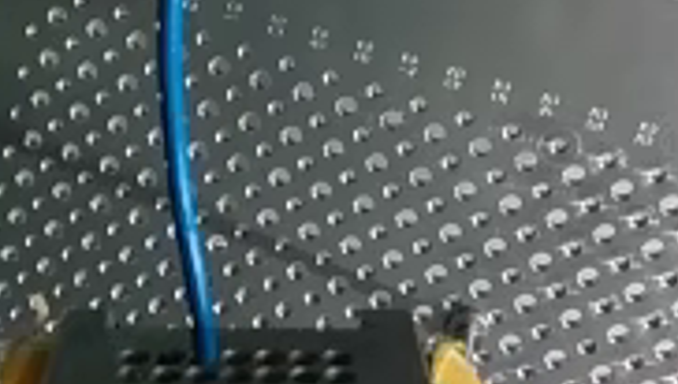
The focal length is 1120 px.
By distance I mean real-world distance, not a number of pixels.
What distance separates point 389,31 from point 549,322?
0.144 m

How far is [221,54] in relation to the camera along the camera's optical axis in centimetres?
49.7

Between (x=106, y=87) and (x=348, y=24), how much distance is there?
116 millimetres

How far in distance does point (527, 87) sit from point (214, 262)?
0.161m

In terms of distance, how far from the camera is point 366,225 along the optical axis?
50.5 cm

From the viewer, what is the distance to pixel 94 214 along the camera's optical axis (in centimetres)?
52.6

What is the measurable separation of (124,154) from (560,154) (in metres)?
0.194

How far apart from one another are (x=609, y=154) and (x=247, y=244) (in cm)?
16.2

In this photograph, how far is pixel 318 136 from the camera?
19.63 inches

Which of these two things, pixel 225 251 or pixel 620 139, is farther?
pixel 225 251

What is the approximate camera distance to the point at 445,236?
1.647ft

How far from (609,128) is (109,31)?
22.0 cm

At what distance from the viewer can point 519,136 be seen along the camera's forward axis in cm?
48.4

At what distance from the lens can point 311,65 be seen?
1.613 ft

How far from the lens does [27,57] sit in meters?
0.514

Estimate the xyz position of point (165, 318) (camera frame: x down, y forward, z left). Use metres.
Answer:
(0.061, 0.534, 0.083)

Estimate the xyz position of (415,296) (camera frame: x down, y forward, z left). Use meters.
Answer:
(0.047, 0.509, -0.034)

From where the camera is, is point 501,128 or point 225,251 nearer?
point 501,128

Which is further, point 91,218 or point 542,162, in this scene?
point 91,218

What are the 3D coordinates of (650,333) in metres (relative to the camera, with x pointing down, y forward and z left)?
(0.061, 0.495, -0.132)

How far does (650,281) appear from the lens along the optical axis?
1.607 ft
